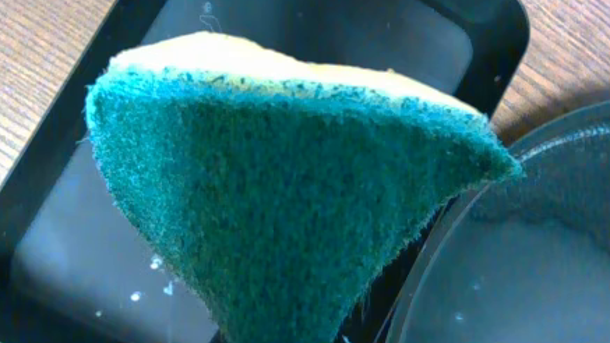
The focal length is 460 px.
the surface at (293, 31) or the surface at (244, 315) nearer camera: surface at (244, 315)
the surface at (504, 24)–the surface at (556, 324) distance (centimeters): 18.3
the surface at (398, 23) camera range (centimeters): 27.2
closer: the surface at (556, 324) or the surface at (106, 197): surface at (106, 197)
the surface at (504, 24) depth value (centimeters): 25.5
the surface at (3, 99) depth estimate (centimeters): 22.7
